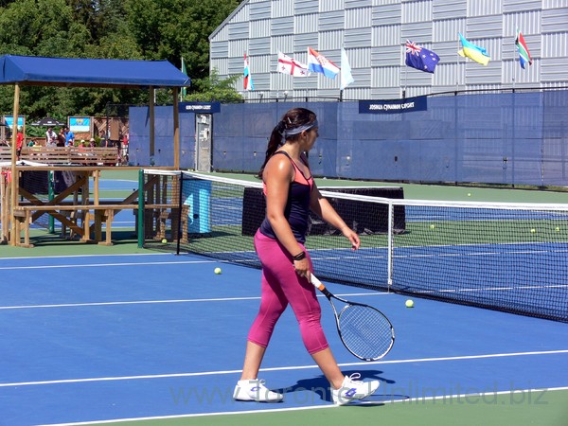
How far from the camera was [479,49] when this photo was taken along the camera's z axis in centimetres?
3572

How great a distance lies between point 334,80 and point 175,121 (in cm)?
3063

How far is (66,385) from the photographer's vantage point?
23.1ft

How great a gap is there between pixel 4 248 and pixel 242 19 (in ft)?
126

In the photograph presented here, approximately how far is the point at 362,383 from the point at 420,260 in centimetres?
815

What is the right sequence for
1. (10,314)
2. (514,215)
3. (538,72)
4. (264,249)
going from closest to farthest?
(264,249), (10,314), (514,215), (538,72)

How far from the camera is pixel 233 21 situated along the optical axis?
176ft

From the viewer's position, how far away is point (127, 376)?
736 centimetres

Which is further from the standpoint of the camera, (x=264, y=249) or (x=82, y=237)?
(x=82, y=237)

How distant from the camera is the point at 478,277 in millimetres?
12906

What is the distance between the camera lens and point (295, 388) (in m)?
7.02

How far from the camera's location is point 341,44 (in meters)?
47.0

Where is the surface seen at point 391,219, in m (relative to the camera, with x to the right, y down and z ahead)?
(1.21, 0.07, 12.13)

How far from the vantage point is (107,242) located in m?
16.2

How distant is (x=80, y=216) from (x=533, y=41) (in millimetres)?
26020

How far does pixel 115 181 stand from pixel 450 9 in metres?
15.3

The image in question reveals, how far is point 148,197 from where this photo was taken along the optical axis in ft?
55.4

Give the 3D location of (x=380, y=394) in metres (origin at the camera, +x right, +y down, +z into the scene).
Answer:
(0.61, 1.16, 6.87)

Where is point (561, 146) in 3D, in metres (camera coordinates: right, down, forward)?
(7.57, -1.82, 29.30)

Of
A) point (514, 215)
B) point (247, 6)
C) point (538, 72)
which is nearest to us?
point (514, 215)

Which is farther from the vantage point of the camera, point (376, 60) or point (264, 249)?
point (376, 60)

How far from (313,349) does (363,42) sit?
1597 inches
